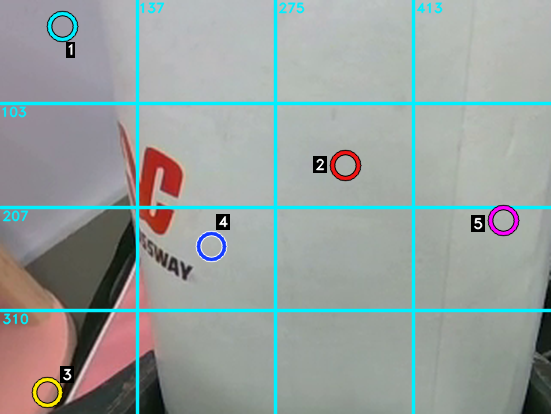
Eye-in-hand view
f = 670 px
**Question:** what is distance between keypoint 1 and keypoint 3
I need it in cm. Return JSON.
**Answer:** {"value_cm": 32.7}

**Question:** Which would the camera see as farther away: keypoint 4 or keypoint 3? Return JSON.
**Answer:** {"value": "keypoint 3"}

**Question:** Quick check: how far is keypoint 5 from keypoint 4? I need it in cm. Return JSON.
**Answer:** {"value_cm": 3.4}

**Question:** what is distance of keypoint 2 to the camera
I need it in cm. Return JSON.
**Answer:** {"value_cm": 6.9}

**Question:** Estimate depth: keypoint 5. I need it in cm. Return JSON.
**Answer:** {"value_cm": 7.5}

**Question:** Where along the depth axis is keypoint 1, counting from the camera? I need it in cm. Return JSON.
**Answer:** {"value_cm": 64.1}

